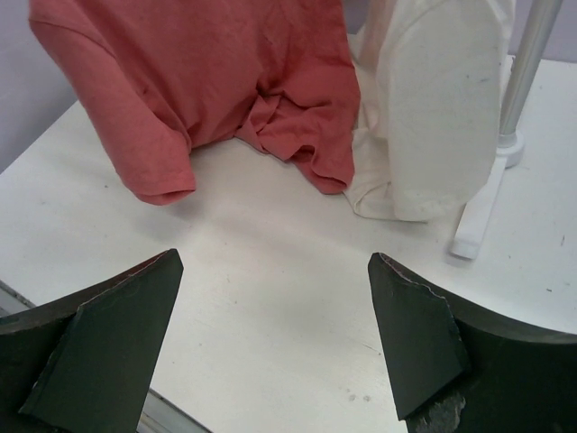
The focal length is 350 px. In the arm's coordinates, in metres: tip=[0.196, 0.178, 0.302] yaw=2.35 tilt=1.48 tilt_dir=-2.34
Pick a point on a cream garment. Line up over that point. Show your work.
Cream garment: at (429, 56)
Where the gripper would land: (336, 380)
Gap right in the image ≈ 0.097 m
Gap up in the image ≈ 0.153 m
Image right, in the arm's axes = (cos(yaw), sin(yaw)) = (cos(2.35), sin(2.35)) = (-0.703, 0.711)
Image up, in the arm's axes = (-sin(yaw), cos(yaw)) = (-0.711, -0.703)
Move = gap right × image right + gap up × image up = 0.097 × (-0.703, 0.711) + 0.153 × (-0.711, -0.703) = (-0.177, -0.039) m
Goal = tip + move = (0.196, 0.178) + (-0.177, -0.039) = (0.019, 0.139) m
Distance to move = √((-0.177)² + (-0.039)²) = 0.181 m
Already lined up (within 0.02 m)? 0.181 ≥ 0.02, so no
